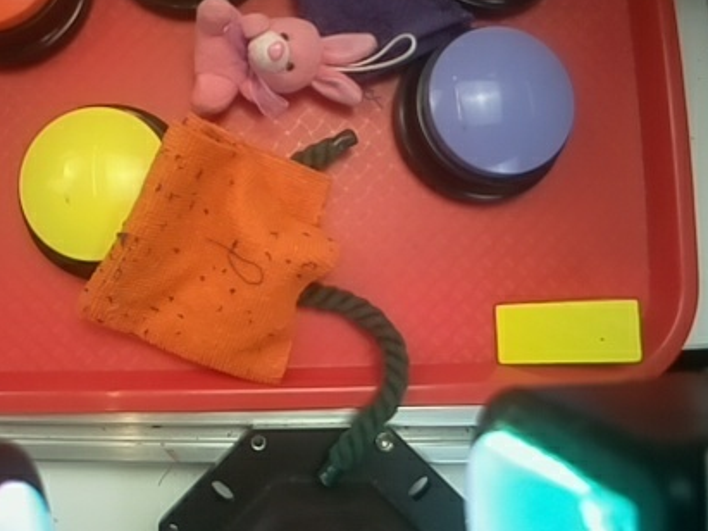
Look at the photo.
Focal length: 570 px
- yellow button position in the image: <88, 171>
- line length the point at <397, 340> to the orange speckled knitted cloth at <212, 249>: 9.8 cm
